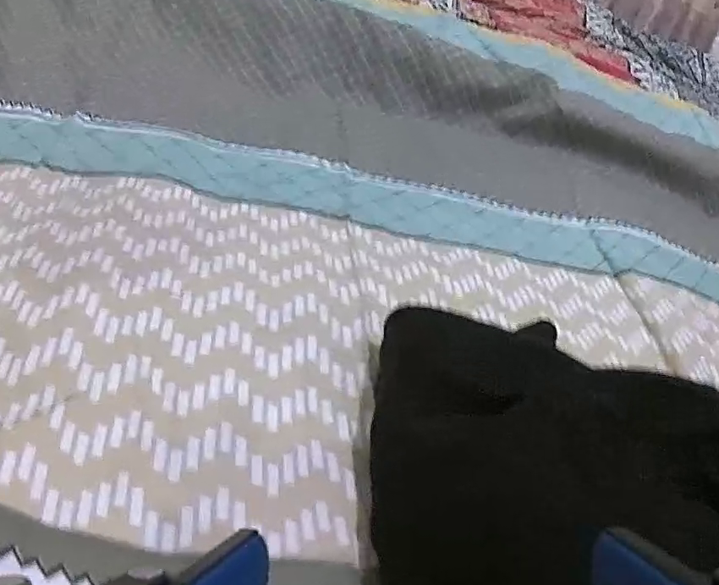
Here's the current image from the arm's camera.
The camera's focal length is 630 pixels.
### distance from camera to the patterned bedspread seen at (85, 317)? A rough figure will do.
289 mm

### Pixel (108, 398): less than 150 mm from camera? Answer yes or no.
no

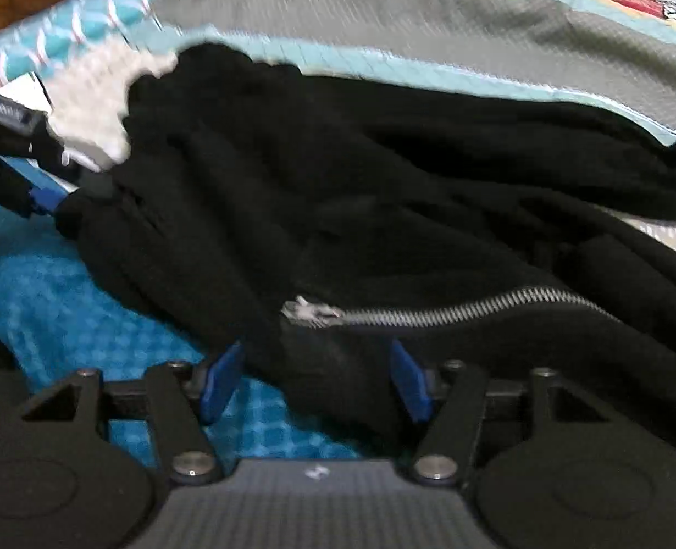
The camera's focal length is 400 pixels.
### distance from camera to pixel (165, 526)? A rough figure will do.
43 mm

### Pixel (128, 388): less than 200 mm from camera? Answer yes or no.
yes

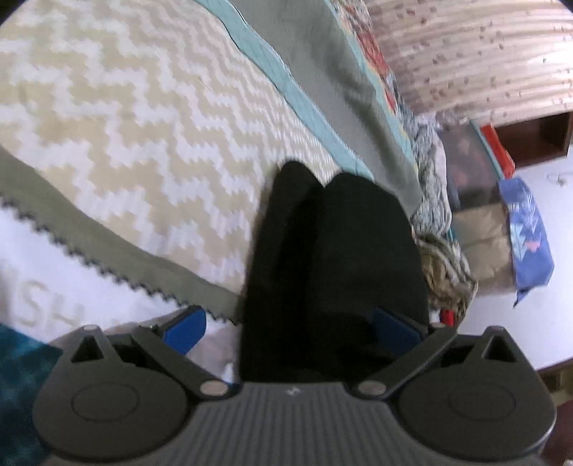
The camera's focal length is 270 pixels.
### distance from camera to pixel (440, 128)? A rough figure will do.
1295 mm

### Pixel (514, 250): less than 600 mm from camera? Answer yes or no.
no

